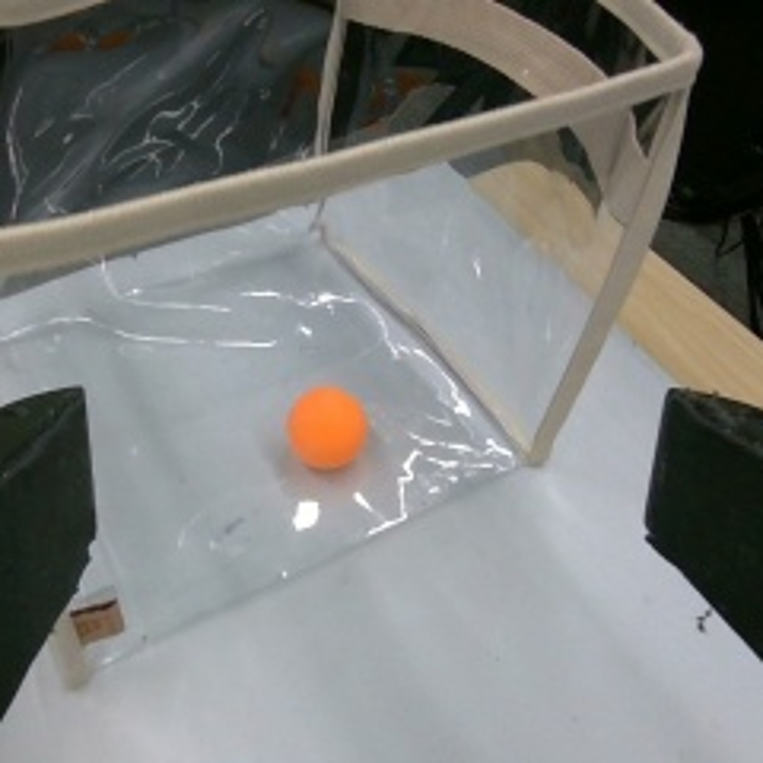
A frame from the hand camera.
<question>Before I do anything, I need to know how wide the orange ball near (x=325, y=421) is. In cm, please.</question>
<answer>Close to 3.9cm.</answer>
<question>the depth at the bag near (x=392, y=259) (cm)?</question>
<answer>Maybe 43.2cm.</answer>
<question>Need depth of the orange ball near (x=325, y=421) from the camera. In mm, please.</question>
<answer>Somewhere near 332mm.</answer>
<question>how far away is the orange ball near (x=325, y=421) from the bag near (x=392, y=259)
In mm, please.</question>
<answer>144mm</answer>
